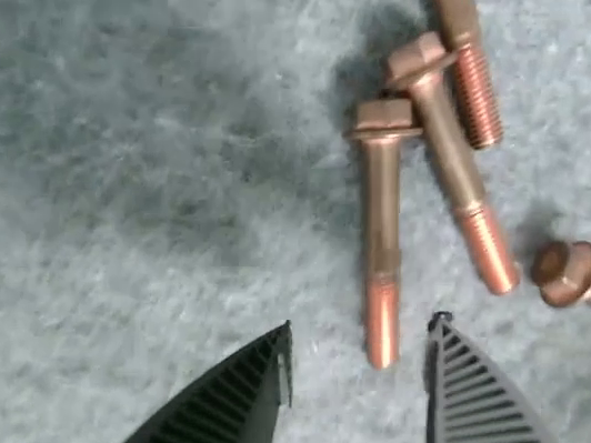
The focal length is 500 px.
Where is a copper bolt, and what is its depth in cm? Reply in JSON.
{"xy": [417, 66], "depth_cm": 12.3}
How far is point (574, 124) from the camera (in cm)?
14.3
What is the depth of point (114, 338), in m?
0.141
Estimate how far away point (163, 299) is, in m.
0.140
